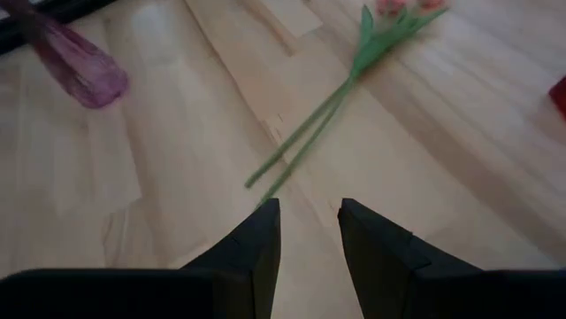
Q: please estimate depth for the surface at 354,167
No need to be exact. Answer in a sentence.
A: The surface at 354,167 lies at roughly 26 cm from the camera.
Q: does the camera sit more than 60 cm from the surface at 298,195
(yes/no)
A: No
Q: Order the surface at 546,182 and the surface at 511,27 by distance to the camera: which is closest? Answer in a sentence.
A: Of the surface at 511,27 and the surface at 546,182, the one nearer the lens is the surface at 546,182.
